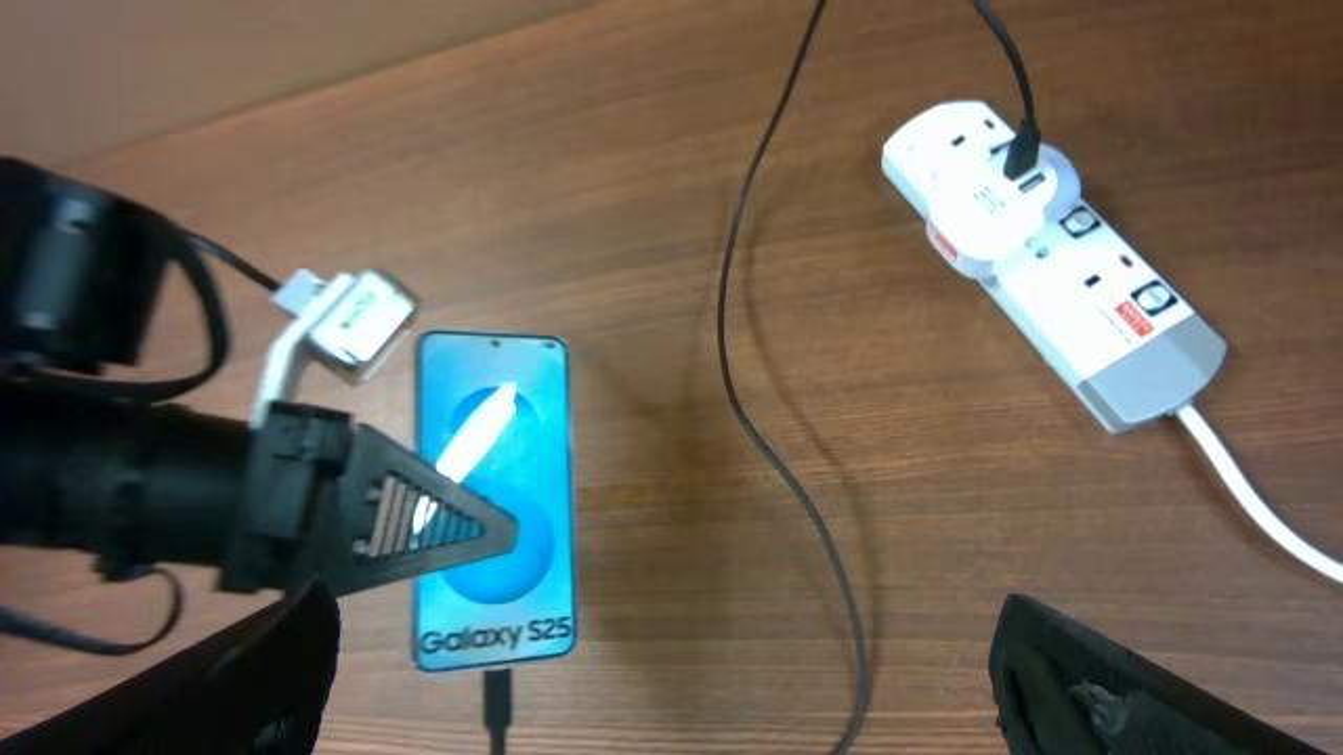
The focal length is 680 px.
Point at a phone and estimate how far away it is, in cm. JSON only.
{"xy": [496, 605], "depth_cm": 28.1}
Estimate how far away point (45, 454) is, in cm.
22.4
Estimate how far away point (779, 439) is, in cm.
39.9
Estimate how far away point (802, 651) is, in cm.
36.4
